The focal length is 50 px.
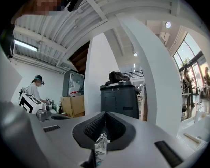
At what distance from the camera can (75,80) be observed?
1472 millimetres

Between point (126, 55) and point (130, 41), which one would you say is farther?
point (126, 55)

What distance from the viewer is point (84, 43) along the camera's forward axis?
1.232 meters

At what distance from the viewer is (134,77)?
5.313 metres

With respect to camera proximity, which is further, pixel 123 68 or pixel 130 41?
pixel 123 68

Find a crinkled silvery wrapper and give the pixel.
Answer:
(100, 143)

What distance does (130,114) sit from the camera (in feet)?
1.714

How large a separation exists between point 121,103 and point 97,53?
121.7 cm

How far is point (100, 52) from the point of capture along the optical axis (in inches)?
51.99

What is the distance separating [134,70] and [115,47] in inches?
134.44

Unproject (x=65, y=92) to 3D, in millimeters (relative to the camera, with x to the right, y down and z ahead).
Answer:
(-1157, 241, 1296)

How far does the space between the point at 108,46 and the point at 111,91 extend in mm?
2504

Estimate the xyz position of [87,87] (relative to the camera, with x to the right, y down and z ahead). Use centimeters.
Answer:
(-27.8, 5.3, 79.2)

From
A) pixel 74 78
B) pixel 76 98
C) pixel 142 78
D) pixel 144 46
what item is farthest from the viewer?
pixel 142 78

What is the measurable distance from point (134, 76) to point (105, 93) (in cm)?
592.8

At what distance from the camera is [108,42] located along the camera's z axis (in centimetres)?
222.4

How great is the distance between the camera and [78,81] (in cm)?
156.5

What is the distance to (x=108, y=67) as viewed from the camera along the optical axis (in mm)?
1670
